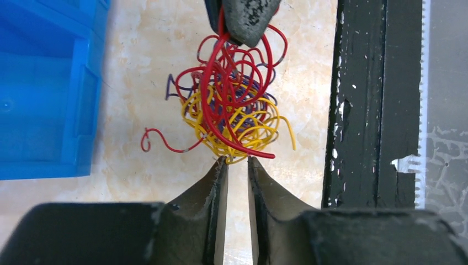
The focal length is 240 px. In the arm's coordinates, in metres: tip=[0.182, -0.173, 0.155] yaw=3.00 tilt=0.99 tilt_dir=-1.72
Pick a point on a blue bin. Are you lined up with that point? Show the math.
Blue bin: pixel (52, 30)
Spot straight below the gripper: (236, 162)
Gap right in the image ≈ -0.177 m
Gap up in the image ≈ 0.125 m
Image right, in the arm's axes = (cos(yaw), sin(yaw)) = (cos(3.00), sin(3.00)) = (-0.990, 0.141)
Image up, in the arm's axes = (-sin(yaw), cos(yaw)) = (-0.141, -0.990)
Move = gap right × image right + gap up × image up = -0.177 × (-0.990, 0.141) + 0.125 × (-0.141, -0.990) = (0.158, -0.149) m
Goal = tip + move = (0.182, -0.173) + (0.158, -0.149) = (0.340, -0.322) m
Length of the move = √(0.158² + (-0.149)²) = 0.217 m
Lined up (within 0.02 m)? 0.217 ≥ 0.02, so no
